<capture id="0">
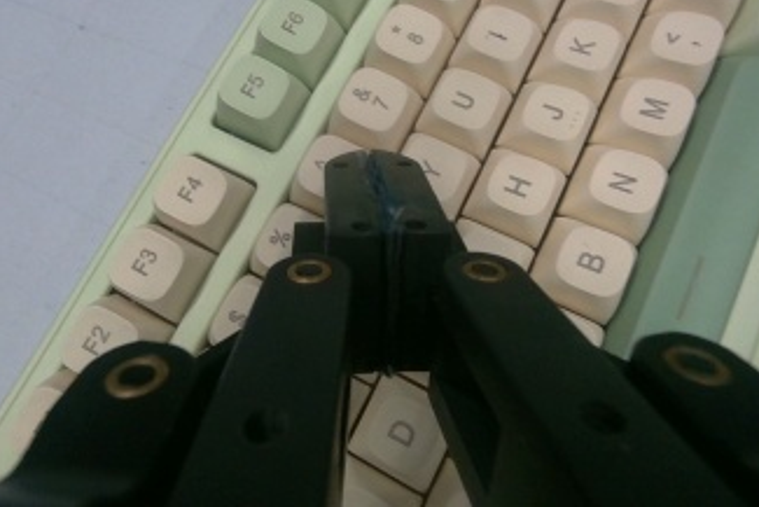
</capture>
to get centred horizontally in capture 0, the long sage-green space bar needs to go left.
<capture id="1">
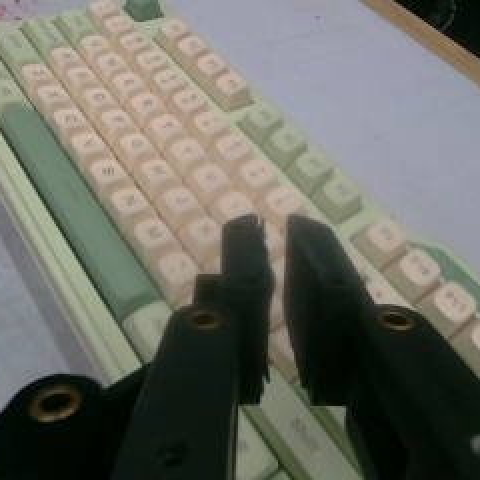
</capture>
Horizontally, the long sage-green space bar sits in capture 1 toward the left.
